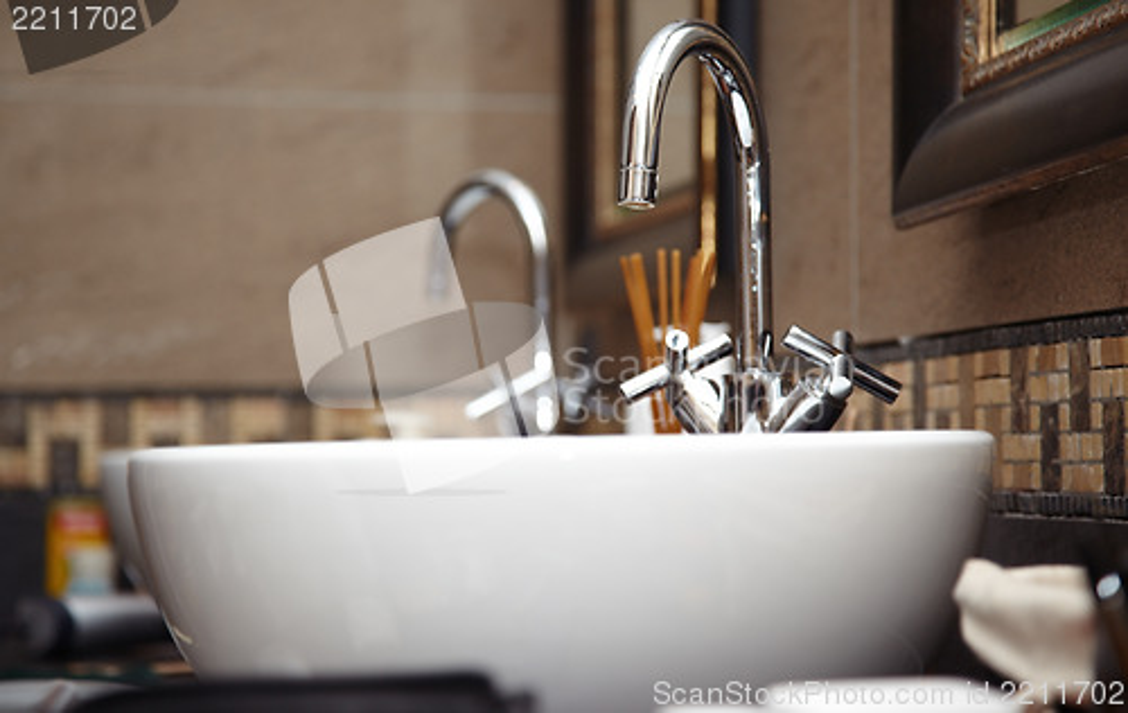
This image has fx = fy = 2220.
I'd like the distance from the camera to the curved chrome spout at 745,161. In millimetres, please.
1322 mm
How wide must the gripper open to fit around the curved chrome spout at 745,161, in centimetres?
8.9 cm
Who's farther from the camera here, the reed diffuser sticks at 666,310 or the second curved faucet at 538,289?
the second curved faucet
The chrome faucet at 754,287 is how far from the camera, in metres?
1.313 m
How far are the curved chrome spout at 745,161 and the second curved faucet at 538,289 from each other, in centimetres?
61.3 cm
